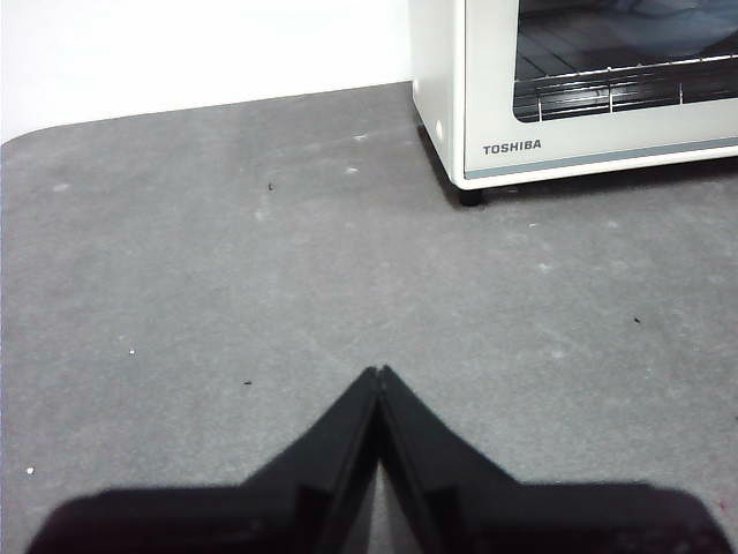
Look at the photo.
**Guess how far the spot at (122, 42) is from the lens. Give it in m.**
About 0.620 meters from the camera.

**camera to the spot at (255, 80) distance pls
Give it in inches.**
It's about 26.1 inches away.

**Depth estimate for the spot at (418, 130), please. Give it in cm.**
Approximately 55.3 centimeters.

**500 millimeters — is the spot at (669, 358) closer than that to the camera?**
yes

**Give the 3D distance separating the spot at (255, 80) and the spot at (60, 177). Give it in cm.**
Just about 25.7 centimeters.

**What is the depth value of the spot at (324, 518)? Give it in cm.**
6.8 centimeters.

